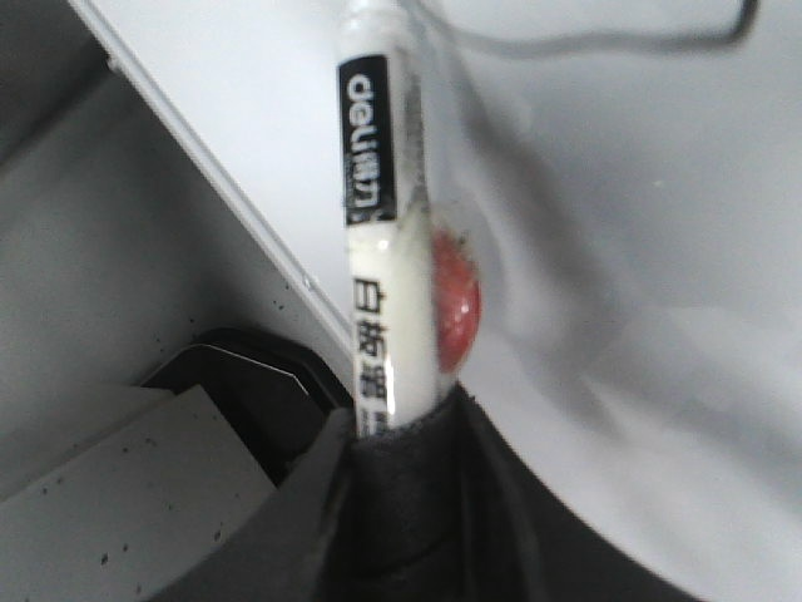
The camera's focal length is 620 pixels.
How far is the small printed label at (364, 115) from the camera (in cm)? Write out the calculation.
Actual span ≈ 2.7 cm
Edge pixels: (361, 58), (371, 220)
Apparent span = √((371 − 361)² + (220 − 58)²) = 162 px
Depth = focal length × actual span ÷ apparent span = 620 × 2.7 ÷ 162 = 10.3 cm
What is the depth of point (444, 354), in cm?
11.4
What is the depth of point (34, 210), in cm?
103.6
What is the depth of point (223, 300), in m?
0.975
